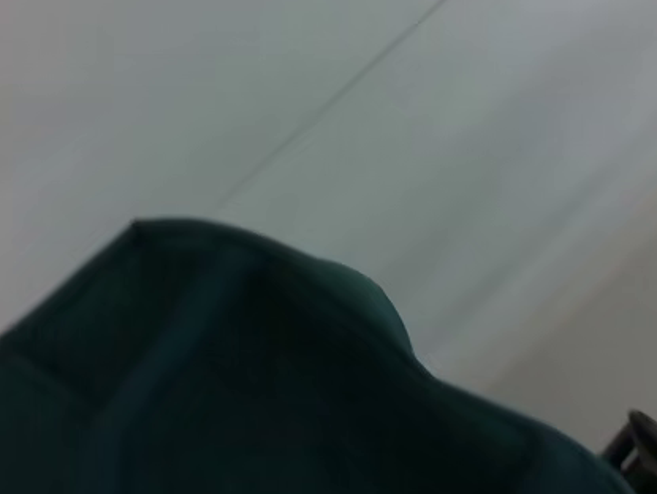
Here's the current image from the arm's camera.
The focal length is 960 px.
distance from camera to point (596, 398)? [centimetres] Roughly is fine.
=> 168 cm
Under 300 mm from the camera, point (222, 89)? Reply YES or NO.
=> NO
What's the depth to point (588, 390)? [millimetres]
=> 1689 mm
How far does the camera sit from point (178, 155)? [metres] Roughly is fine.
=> 0.62 m
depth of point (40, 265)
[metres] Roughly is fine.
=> 0.61 m
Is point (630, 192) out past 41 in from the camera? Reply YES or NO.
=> YES
